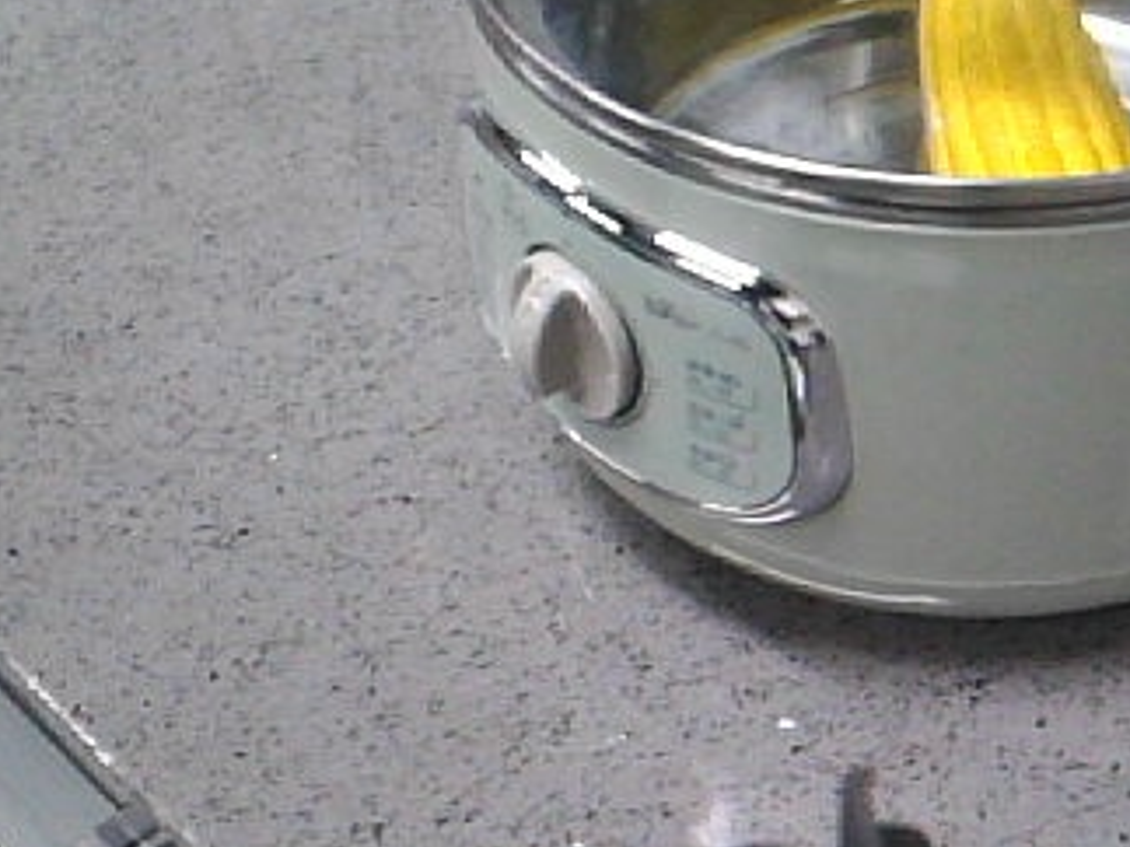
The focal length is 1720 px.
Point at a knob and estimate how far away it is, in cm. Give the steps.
Pixel: (571, 348)
Edge pixels: (526, 259), (606, 418)
Apparent size = sqrt((606 - 526)^2 + (418 - 259)^2) = 178 px
Actual size ≈ 3.8 cm
Depth = focal length * actual size / apparent size = 1720 * 3.8 / 178 = 36.7 cm
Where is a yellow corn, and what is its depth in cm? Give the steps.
Pixel: (1023, 103)
Edge pixels: (922, 53), (1093, 40)
Apparent size = sqrt((1093 - 922)^2 + (53 - 40)^2) = 171 px
Actual size ≈ 4.3 cm
Depth = focal length * actual size / apparent size = 1720 * 4.3 / 171 = 43.3 cm
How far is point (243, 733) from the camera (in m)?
0.408
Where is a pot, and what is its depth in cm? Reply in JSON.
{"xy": [890, 383], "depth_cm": 34.1}
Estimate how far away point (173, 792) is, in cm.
39.7
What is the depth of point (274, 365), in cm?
49.5
